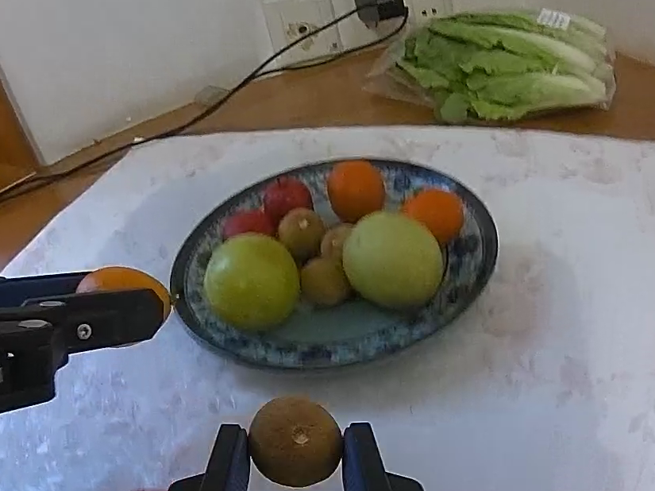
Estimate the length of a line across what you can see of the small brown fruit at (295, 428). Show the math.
Real size ≈ 2.3 cm
Opposite edges: (295, 396), (295, 488)
Size in pixels = 488 - 396 = 92 px
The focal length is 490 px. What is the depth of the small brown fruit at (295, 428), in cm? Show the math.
Distance = focal length · real size / size in pixels = 490 · 2.3 / 92 = 12.2 cm
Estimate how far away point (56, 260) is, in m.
0.350
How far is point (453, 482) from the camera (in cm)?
16.8
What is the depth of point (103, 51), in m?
0.498
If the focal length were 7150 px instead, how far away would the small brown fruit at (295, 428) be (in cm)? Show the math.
Distance = focal length · real size / size in pixels = 7150 · 2.3 / 92 = 178.8 cm
